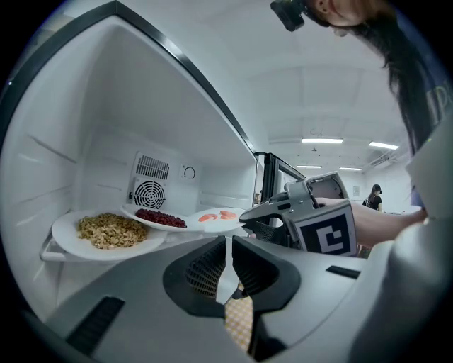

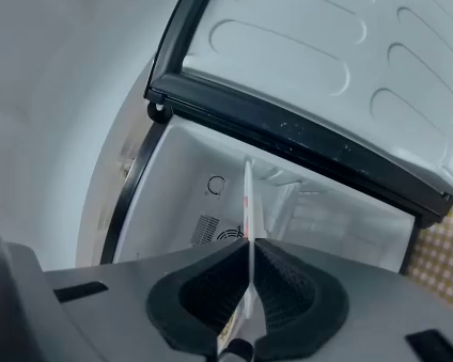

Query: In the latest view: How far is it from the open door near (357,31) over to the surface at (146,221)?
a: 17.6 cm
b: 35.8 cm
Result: b
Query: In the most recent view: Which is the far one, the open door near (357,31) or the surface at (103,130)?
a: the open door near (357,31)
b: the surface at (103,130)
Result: b
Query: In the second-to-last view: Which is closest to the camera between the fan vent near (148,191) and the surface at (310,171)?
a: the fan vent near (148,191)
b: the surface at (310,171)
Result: a
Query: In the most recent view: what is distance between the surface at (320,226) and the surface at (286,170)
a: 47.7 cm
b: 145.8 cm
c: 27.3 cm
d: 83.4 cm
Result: c
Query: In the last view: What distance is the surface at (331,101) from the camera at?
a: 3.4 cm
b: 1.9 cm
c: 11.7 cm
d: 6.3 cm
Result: c
